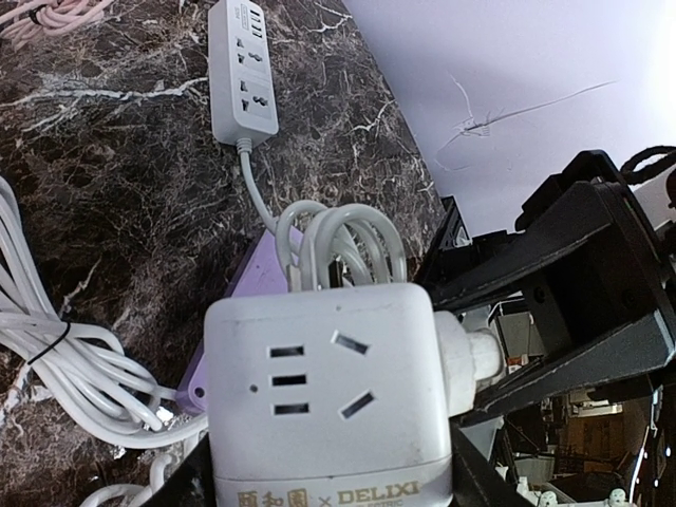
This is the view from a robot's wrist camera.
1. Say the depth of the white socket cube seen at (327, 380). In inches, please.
Approximately 2.9 in.
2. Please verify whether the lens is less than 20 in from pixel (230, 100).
Yes.
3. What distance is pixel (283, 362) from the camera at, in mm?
Approximately 75 mm.
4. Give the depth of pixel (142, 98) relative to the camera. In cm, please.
Approximately 22.9 cm.
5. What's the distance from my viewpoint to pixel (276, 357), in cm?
Approximately 7.6 cm.
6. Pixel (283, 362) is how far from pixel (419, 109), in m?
Approximately 0.682 m.
